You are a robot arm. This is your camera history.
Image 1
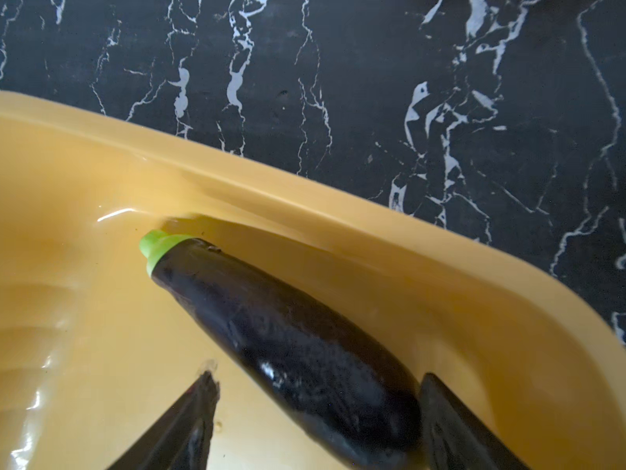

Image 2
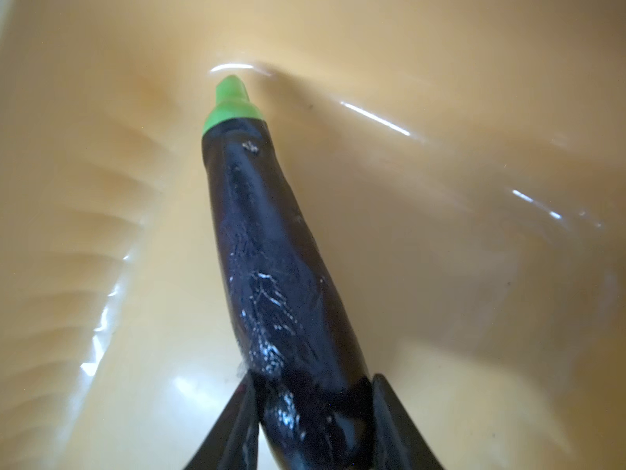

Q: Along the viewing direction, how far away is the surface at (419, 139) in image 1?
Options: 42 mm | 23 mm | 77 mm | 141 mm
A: 141 mm
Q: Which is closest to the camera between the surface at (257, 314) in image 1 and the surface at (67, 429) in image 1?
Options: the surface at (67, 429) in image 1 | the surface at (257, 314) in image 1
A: the surface at (257, 314) in image 1
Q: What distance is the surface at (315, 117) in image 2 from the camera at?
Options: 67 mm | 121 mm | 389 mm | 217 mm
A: 121 mm
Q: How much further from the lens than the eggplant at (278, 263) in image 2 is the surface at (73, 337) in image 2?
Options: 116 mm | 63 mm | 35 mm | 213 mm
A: 63 mm
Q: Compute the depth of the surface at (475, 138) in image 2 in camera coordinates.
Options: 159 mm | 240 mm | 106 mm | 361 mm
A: 106 mm
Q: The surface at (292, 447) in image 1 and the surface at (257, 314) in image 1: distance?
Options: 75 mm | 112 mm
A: 75 mm
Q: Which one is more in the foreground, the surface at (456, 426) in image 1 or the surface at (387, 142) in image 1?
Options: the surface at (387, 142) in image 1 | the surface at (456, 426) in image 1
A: the surface at (456, 426) in image 1
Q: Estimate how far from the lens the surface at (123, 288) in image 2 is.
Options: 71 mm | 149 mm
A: 149 mm
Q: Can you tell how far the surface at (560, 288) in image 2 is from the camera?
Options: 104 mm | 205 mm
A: 104 mm
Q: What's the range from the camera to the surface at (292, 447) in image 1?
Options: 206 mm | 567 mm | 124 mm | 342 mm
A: 124 mm
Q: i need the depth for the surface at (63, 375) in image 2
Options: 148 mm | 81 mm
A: 148 mm
